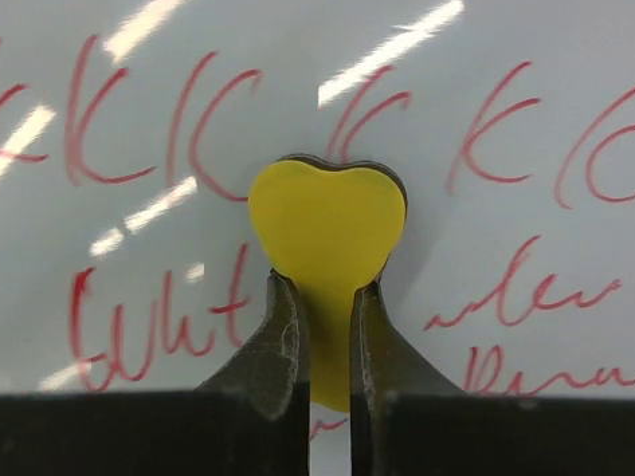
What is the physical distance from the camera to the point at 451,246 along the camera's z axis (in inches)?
6.29

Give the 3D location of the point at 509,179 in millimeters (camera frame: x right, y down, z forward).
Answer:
(57, -18, 153)

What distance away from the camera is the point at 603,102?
144mm

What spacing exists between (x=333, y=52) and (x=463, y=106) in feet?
0.129

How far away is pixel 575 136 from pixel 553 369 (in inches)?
3.17

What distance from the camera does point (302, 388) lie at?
7.8 centimetres

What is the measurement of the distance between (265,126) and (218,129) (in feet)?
0.042

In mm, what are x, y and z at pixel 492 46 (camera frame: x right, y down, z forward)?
(48, -52, 139)

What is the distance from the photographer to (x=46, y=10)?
0.420 ft

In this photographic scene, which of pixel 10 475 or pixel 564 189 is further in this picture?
pixel 564 189

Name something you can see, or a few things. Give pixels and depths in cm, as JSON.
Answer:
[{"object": "yellow eraser", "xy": [325, 219], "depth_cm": 12.8}]

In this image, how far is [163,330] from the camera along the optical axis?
0.164 metres

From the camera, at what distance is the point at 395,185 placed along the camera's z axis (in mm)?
124

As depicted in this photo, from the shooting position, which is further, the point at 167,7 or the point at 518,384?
the point at 518,384

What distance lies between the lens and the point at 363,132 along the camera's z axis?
144 millimetres

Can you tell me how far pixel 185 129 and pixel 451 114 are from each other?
0.073 m

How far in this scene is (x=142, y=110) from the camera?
140 millimetres
